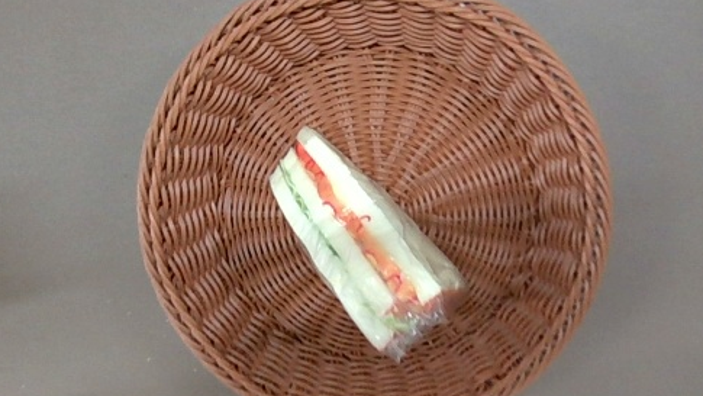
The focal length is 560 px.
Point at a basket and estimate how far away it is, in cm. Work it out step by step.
Location: (212, 121)
Endpoints: (211, 34), (538, 374)
Size in the image = √((538 - 211)² + (374 - 34)²) = 472 px
Physical size ≈ 28.8 cm
Distance from the camera = focal length · physical size / size in the image = 560 · 28.8 / 472 = 34.2 cm
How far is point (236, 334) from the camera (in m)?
0.385
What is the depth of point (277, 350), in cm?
39.9
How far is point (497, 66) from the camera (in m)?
0.338
